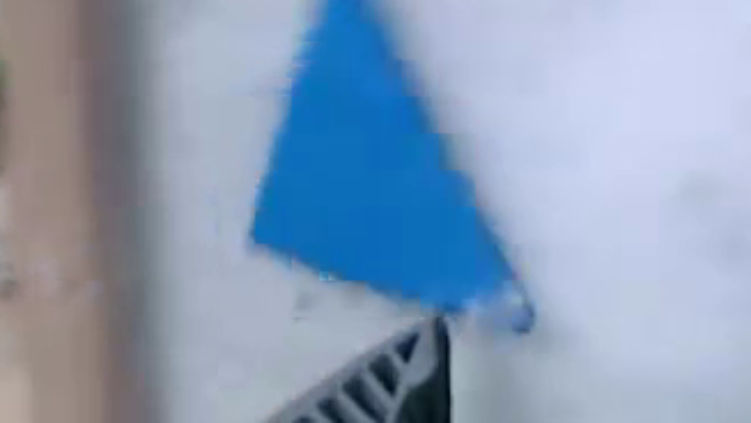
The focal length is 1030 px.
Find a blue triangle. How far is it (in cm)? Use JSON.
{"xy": [364, 159], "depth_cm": 11.8}
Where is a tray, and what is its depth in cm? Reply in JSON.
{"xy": [65, 79], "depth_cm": 11.9}
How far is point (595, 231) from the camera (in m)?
0.119
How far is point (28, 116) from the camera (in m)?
0.121
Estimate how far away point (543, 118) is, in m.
0.117
